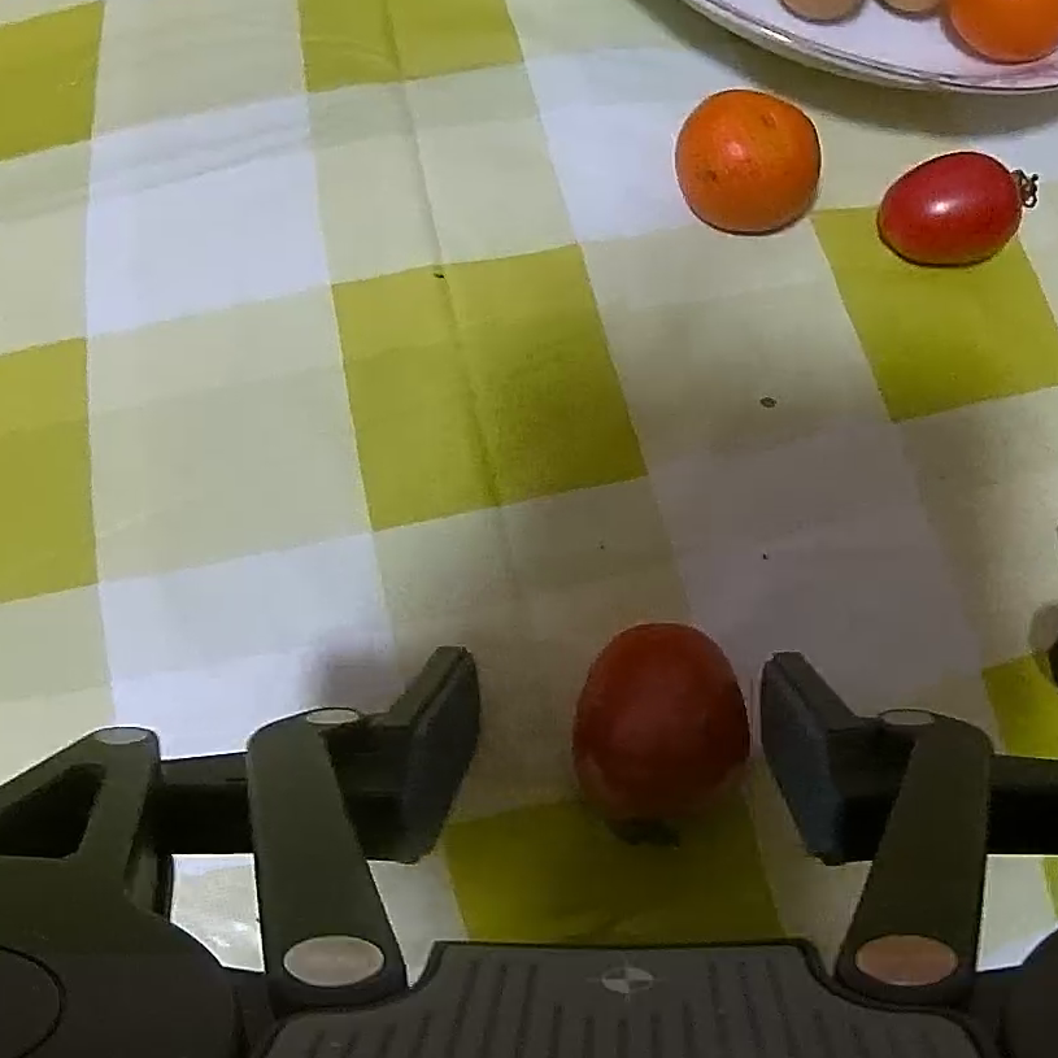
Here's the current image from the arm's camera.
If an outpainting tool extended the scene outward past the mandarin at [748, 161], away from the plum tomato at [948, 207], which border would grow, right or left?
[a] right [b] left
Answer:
b
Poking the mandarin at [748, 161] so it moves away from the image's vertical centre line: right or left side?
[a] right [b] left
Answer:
b
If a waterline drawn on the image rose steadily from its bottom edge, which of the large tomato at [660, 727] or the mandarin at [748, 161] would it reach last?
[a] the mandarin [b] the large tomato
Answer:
a
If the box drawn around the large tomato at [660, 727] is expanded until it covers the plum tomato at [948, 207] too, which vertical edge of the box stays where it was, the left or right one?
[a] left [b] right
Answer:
a
